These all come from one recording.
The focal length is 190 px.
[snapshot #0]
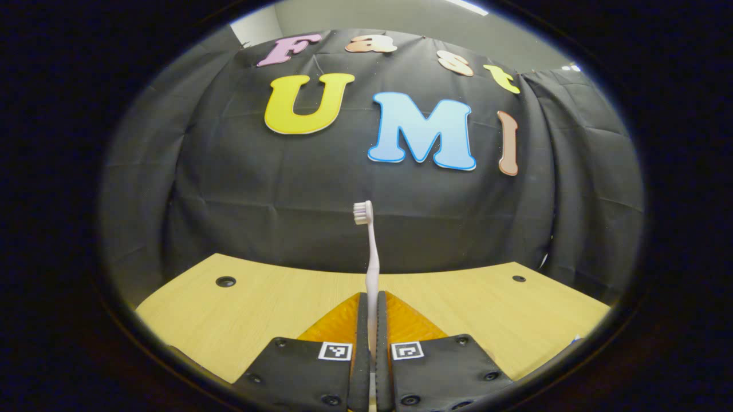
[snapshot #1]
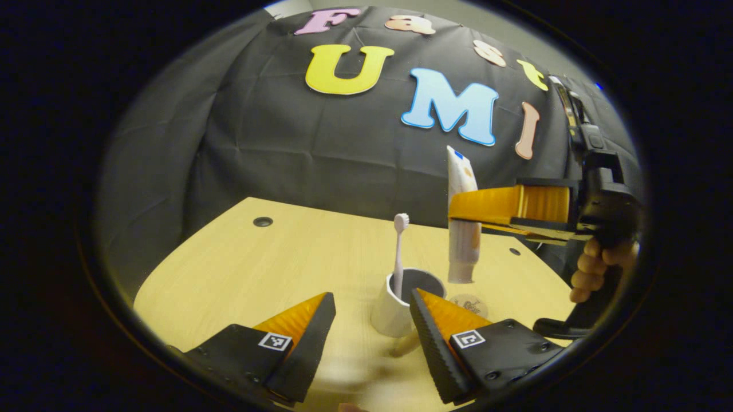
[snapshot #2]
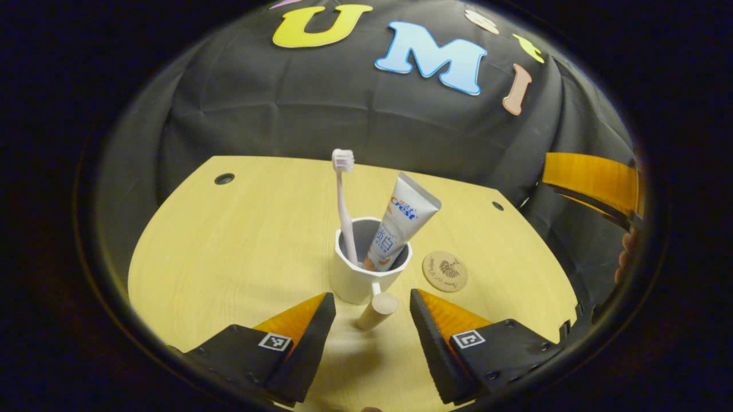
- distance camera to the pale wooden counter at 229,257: 9 inches
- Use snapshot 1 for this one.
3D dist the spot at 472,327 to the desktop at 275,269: 15 inches
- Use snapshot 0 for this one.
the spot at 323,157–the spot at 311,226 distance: 10 inches
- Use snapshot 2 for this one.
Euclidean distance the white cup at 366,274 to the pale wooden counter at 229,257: 10 inches
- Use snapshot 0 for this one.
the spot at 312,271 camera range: 20 inches
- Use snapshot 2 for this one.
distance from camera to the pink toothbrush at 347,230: 7 inches
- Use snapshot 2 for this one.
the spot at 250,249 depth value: 10 inches
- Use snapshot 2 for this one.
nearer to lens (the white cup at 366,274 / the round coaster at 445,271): the white cup
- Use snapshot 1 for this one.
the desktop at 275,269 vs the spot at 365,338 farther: the desktop at 275,269
